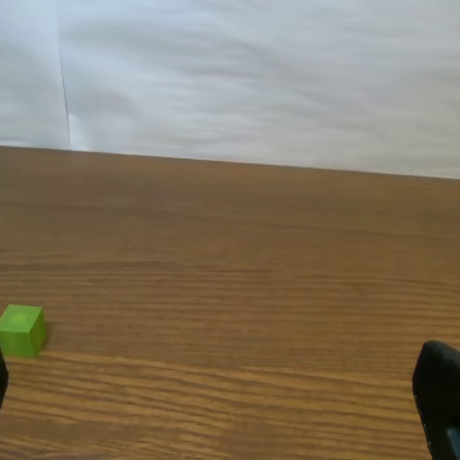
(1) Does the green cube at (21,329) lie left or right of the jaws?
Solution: left
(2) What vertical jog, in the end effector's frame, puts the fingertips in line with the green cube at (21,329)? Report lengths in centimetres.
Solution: down 12.9
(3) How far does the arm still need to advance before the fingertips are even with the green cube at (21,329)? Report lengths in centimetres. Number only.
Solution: 15.7
